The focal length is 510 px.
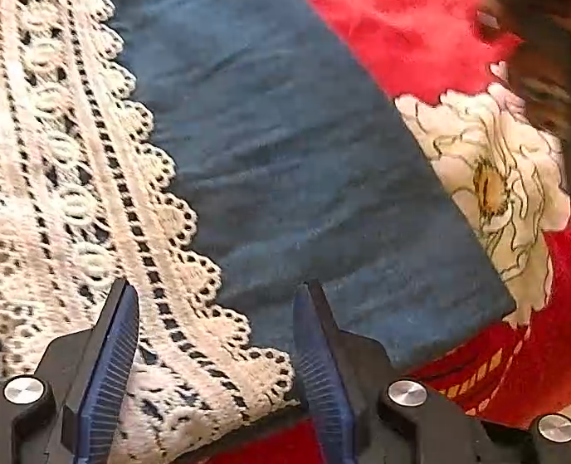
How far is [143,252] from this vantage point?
14.5cm

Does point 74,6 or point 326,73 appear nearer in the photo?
point 74,6

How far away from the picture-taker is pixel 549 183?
24.4cm

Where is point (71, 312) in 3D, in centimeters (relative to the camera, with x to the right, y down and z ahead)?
(-5.5, 2.2, 12.4)

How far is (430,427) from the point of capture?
73 mm

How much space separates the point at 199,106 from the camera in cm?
18.3

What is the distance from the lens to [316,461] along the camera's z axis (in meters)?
0.154

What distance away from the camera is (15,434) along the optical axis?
67mm

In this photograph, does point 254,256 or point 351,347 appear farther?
point 254,256

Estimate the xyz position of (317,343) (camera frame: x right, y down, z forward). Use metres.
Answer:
(0.007, 0.022, 0.101)

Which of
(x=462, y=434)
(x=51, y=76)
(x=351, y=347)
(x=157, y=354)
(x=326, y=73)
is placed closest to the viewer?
(x=462, y=434)

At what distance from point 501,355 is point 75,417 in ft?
0.578

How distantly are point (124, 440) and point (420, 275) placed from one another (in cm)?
11.6

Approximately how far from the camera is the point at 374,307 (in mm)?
168

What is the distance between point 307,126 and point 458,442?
148 millimetres

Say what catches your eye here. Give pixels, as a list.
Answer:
- white lace band (80, 175)

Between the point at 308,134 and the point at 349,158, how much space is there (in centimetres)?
1.8

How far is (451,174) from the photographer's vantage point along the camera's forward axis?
21.6 cm
